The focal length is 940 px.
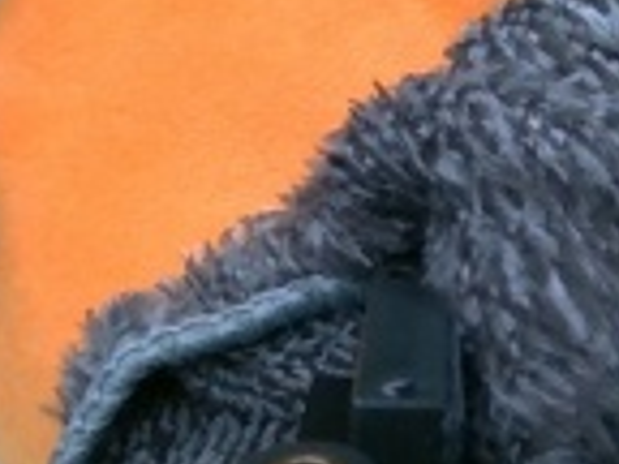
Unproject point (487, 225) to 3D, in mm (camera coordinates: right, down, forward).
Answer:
(15, -1, 78)

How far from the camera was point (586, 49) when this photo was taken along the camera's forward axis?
8.1 centimetres

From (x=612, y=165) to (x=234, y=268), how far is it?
4.0cm

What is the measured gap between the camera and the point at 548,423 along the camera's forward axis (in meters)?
0.074

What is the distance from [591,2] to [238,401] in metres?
0.052

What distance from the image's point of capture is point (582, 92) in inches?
3.11

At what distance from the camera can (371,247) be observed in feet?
0.299

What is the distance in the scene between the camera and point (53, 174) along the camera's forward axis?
14.2 cm

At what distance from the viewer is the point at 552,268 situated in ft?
0.251

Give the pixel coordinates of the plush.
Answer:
[186, 19]

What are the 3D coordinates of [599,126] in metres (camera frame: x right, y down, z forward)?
(0.025, -0.009, 0.078)

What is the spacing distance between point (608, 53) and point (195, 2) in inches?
2.87

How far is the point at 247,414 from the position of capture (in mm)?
96

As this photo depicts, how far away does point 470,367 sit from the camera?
0.257 feet
